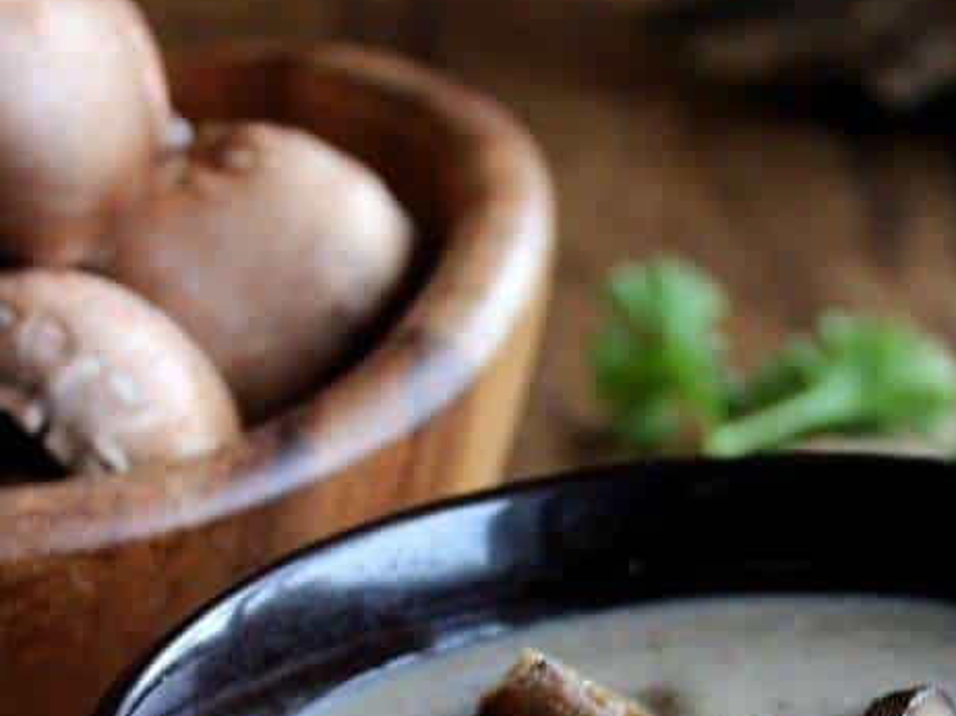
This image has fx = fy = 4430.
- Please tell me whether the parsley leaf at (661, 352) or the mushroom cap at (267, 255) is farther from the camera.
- The parsley leaf
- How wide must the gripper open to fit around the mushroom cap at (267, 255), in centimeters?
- 3.4 cm
